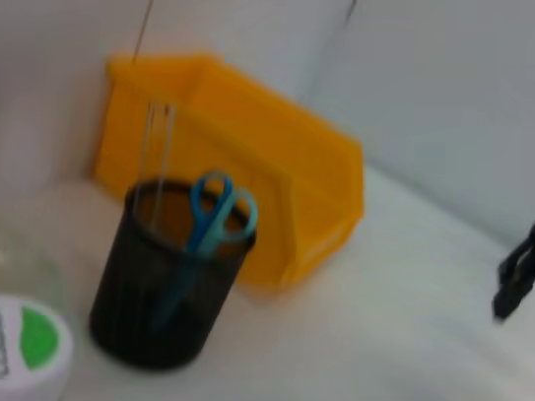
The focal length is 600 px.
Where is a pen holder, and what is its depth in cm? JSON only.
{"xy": [151, 275], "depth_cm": 34.8}
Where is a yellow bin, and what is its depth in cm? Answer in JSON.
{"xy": [300, 167], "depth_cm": 56.5}
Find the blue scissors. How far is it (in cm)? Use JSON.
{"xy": [210, 233], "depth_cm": 38.3}
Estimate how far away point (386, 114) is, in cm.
82.8
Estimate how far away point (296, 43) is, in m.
0.738
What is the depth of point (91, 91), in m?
0.481
